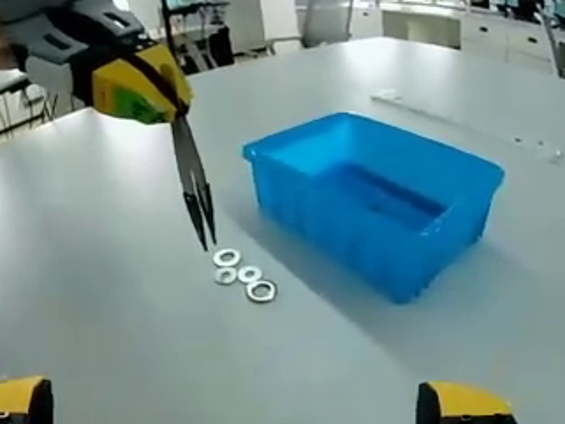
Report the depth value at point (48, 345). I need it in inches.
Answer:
7.5
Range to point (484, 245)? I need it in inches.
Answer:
9.7
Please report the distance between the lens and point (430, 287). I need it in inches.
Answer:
8.6
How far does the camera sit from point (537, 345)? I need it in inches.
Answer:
6.6
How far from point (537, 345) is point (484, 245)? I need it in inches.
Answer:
3.7
